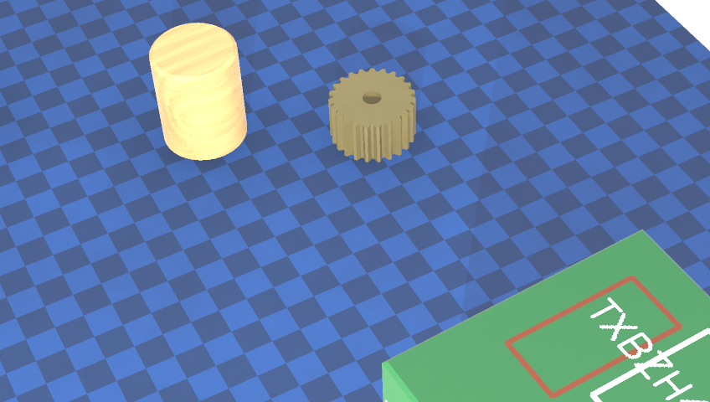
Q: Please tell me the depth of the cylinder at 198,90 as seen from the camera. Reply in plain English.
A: The camera is 558 mm from the cylinder at 198,90.
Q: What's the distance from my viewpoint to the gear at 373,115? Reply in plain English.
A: Approximately 575 mm.
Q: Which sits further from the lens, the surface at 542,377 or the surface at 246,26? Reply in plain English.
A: It's the surface at 246,26.
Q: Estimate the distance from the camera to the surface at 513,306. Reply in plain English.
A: 265 mm from the camera.
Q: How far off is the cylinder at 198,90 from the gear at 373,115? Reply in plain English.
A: About 72 mm, straight-line.
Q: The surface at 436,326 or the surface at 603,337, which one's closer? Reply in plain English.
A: The surface at 603,337 is closer to the camera.
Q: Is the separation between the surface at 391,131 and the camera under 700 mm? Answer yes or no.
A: Yes.
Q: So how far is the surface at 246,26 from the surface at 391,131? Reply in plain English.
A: That's roughly 108 mm.
